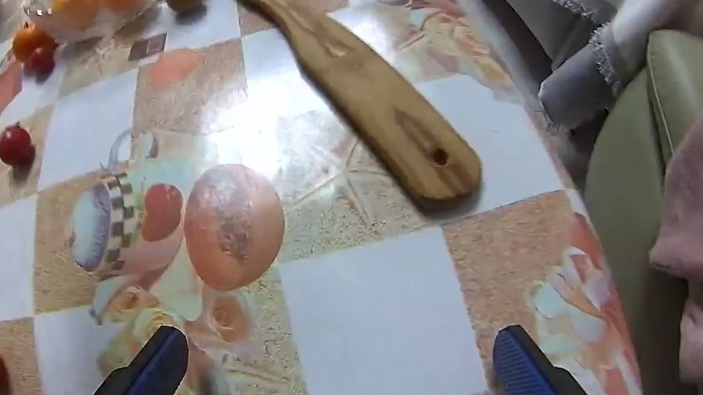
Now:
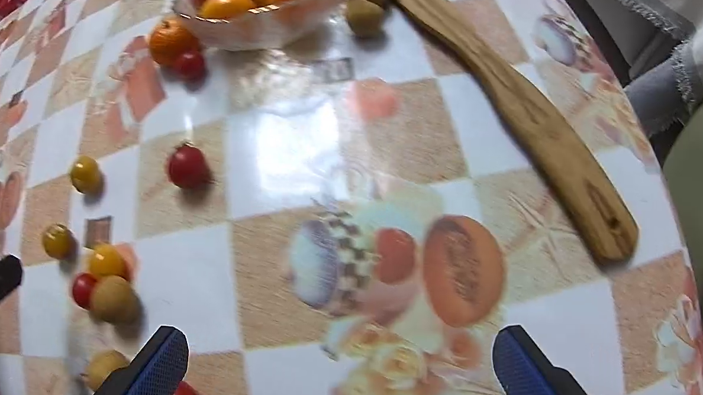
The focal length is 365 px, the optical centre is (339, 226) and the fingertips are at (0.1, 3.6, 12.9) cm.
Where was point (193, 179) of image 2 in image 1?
[19, 157]
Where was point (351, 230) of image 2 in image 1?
[125, 189]
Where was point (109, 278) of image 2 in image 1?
out of view
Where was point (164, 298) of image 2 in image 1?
out of view
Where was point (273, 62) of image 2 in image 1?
[103, 48]
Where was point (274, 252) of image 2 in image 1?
[64, 217]
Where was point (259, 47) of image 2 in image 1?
[95, 35]
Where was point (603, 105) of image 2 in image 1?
[438, 36]
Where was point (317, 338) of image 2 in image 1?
[87, 301]
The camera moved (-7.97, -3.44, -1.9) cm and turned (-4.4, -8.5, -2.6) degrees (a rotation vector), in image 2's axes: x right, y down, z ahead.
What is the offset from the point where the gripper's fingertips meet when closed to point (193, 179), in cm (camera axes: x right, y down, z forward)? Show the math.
In image 1: (19, 157)
Lens distortion: too large to triangulate
Estimated depth ~ 18.2 cm
Right of the camera ~ -7.7 cm
Down from the camera ~ -2.5 cm
Offset = (right, down, depth) - fingertips = (-7.7, -2.5, 18.2) - (0.1, 3.6, 12.9) = (-7.8, -6.1, 5.3) cm
Between the fingers? no
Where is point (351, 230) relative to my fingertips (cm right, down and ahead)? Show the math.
In image 1: (125, 189)
Lens distortion: too large to triangulate
Estimated depth ~ 17.6 cm
Right of the camera = (x - centre x) * depth / focal length = (351 - 339) * 17.6 / 365 = 0.6 cm
Down from the camera = (y - centre y) * depth / focal length = (230 - 226) * 17.6 / 365 = 0.2 cm
Offset = (right, down, depth) - fingertips = (0.6, 0.2, 17.6) - (0.1, 3.6, 12.9) = (0.5, -3.4, 4.7) cm
Between the fingers? no
